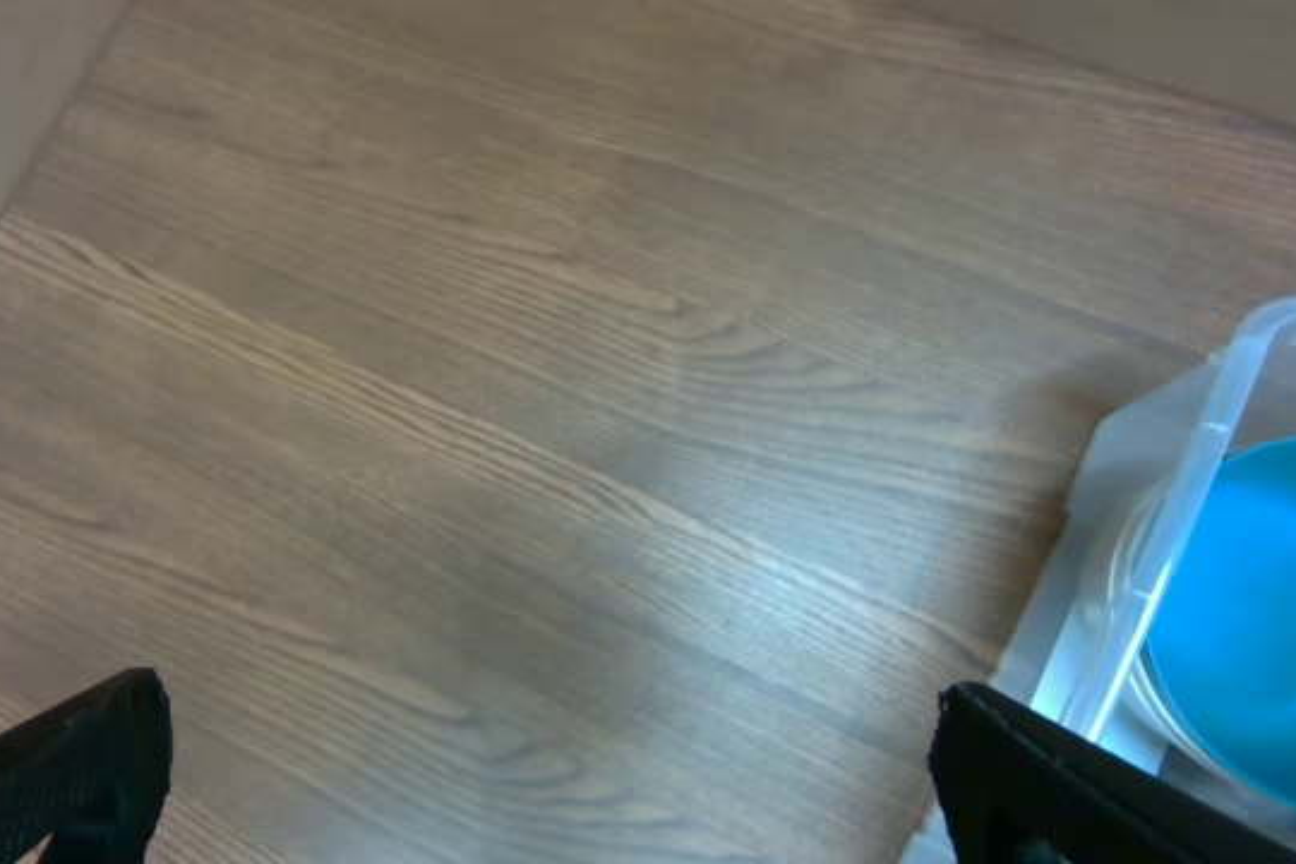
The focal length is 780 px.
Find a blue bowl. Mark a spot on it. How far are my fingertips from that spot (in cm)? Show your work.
Where the fingertips would meet: at (551, 710), depth ≈ 9.5 cm
Blue bowl: at (1237, 637), depth ≈ 40.6 cm
Forward = object depth - fingertip depth = 40.6 - 9.5 = 31.1 cm
Right of the fingertips ≈ 35.7 cm
Down from the fingertips ≈ 7.3 cm
Total distance = √(forward² + right² + down²) = √(31.1² + 35.7² + 7.3²) = 47.9 cm
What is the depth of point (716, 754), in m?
0.447
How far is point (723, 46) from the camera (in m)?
0.532
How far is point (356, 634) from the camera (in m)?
0.479
